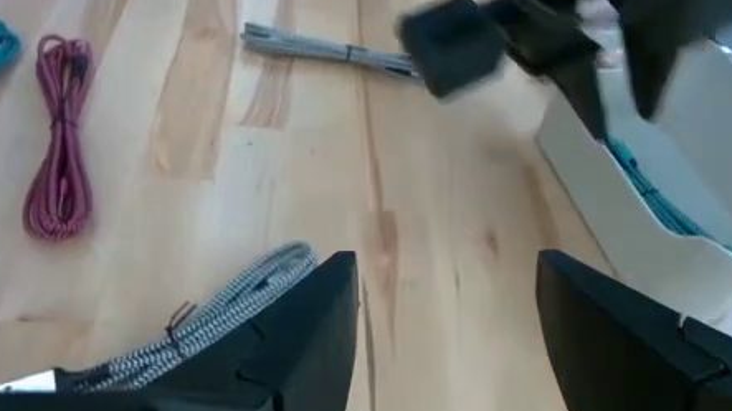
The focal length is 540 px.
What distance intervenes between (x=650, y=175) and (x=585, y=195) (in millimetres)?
82

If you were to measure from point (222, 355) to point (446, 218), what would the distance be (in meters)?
0.283

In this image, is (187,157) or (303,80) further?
(303,80)

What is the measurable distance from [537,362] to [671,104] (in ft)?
0.868

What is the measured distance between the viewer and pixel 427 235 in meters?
0.331

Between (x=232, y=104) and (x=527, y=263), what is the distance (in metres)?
0.224

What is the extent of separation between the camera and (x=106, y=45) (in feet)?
1.289

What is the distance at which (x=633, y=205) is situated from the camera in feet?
0.987

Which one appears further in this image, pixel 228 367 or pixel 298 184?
pixel 298 184

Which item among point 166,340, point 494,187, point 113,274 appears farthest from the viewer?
point 494,187

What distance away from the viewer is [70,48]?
36.8 centimetres

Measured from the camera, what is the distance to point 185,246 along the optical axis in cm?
30.1

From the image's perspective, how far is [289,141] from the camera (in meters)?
0.363

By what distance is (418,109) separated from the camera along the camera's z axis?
40.3cm

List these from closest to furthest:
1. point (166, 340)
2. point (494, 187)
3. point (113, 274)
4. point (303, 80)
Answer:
point (166, 340) < point (113, 274) < point (494, 187) < point (303, 80)

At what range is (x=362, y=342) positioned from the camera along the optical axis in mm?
281

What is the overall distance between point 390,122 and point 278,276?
6.04 inches

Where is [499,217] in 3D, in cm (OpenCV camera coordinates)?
(8.8, 0.8, 34.9)

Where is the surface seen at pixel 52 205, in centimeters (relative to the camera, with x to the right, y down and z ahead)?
(-16.2, 0.0, 29.0)

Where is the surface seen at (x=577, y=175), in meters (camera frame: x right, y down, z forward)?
(0.143, -0.020, 0.352)

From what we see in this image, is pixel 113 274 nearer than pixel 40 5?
Yes

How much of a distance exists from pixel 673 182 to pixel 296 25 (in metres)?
0.323

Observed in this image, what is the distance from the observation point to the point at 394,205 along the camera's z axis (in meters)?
0.341
